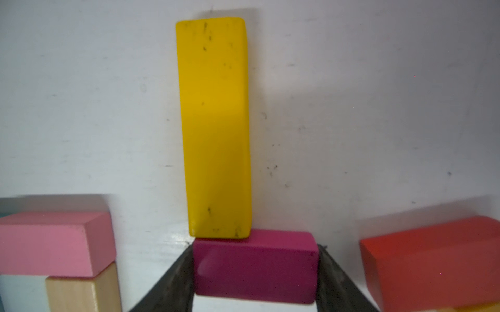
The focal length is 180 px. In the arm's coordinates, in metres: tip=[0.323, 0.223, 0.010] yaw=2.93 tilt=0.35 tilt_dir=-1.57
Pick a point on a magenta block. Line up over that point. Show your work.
Magenta block: at (255, 266)
Going straight down, the gripper lands at: (259, 256)
Offset right in the image ≈ -0.001 m
Offset up in the image ≈ 0.005 m (measured parallel to the ground, though from here the point appears below the landing spot)
Image right, in the arm's axes = (cos(yaw), sin(yaw)) = (cos(2.93), sin(2.93)) = (-0.978, 0.210)
Image up, in the arm's axes = (-sin(yaw), cos(yaw)) = (-0.210, -0.978)
Move = offset right × image right + offset up × image up = -0.001 × (-0.978, 0.210) + 0.005 × (-0.210, -0.978) = (0.000, -0.005) m
Target = tip + move = (0.323, 0.223) + (0.000, -0.005) = (0.323, 0.218) m
Distance to move = √(0.000² + (-0.005)²) = 0.005 m
Lined up already (within 0.02 m)? 0.005 < 0.02, so yes
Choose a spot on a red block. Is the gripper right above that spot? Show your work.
Red block: at (432, 259)
Going straight down, the gripper lands at: (259, 256)
Offset right in the image ≈ 0.078 m
Offset up in the image ≈ 0.011 m
Image right, in the arm's axes = (cos(yaw), sin(yaw)) = (cos(2.93), sin(2.93)) = (-0.978, 0.210)
Image up, in the arm's axes = (-sin(yaw), cos(yaw)) = (-0.210, -0.978)
Move = offset right × image right + offset up × image up = 0.078 × (-0.978, 0.210) + 0.011 × (-0.210, -0.978) = (-0.079, 0.006) m
Target = tip + move = (0.323, 0.223) + (-0.079, 0.006) = (0.244, 0.229) m
Distance to move = √((-0.079)² + 0.006²) = 0.079 m
Lined up (within 0.02 m)? 0.079 ≥ 0.02, so no
